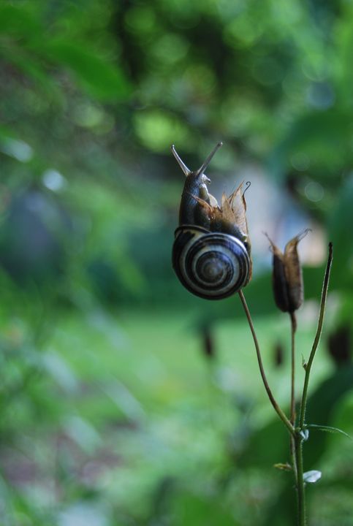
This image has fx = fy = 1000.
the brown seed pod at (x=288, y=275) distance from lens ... 27 centimetres
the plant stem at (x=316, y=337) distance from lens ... 24 centimetres
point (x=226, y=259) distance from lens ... 24 centimetres
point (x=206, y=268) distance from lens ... 24 centimetres
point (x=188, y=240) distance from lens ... 24 centimetres
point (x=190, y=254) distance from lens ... 24 centimetres
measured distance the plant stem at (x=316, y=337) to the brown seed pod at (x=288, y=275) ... 4 centimetres
